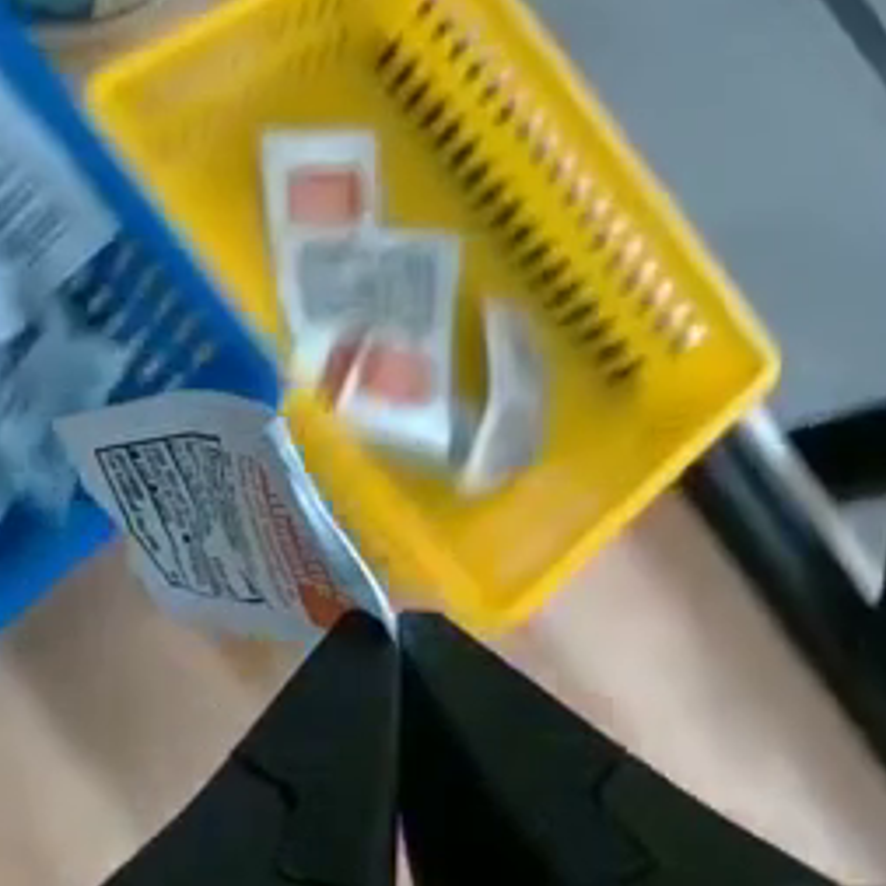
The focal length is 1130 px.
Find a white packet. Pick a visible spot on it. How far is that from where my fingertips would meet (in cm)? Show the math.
Where the fingertips would meet: pixel (406, 651), depth ≈ 10.9 cm
White packet: pixel (513, 421), depth ≈ 30.8 cm
Ahead = object depth - fingertip depth = 30.8 - 10.9 = 19.9 cm
Right of the fingertips ≈ 4.8 cm
Down from the fingertips ≈ -2.8 cm
Straight-line distance = sqrt(ahead^2 + right^2 + down^2) = sqrt(19.9^2 + 4.8^2 + (-2.8)^2) = 20.7 cm
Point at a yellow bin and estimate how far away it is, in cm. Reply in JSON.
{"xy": [383, 40], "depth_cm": 31.6}
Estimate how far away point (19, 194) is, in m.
0.252
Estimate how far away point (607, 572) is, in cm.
32.4
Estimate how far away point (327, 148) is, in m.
0.314
